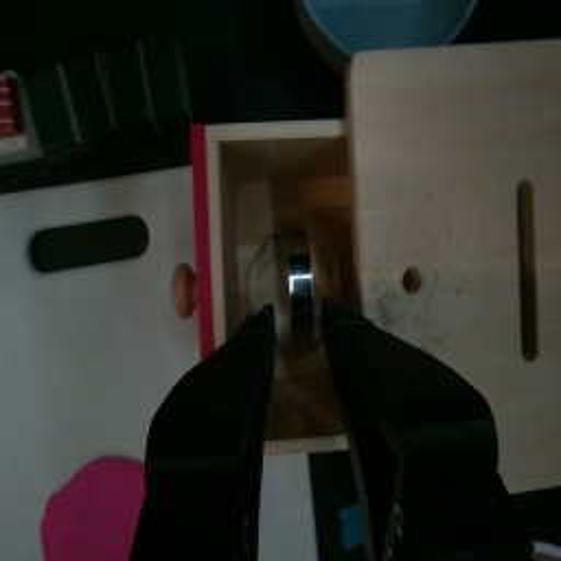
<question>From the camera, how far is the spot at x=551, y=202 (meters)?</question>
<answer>0.161 m</answer>
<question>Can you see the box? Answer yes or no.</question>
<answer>yes</answer>
